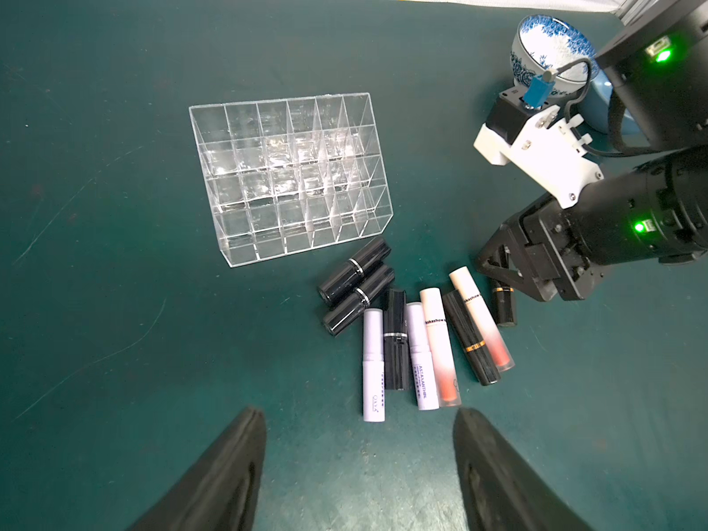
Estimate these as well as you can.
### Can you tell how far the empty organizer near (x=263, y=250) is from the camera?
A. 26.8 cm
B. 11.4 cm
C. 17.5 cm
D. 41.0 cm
A. 26.8 cm

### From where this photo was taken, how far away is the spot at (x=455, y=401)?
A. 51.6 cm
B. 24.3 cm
B. 24.3 cm

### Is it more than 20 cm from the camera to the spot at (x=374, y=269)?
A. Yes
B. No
A. Yes

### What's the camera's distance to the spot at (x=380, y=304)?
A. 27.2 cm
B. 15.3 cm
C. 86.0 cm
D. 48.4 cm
A. 27.2 cm

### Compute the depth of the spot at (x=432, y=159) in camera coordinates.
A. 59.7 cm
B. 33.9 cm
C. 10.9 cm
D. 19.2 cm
B. 33.9 cm

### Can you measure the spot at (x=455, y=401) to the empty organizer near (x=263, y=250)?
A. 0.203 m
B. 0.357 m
A. 0.203 m

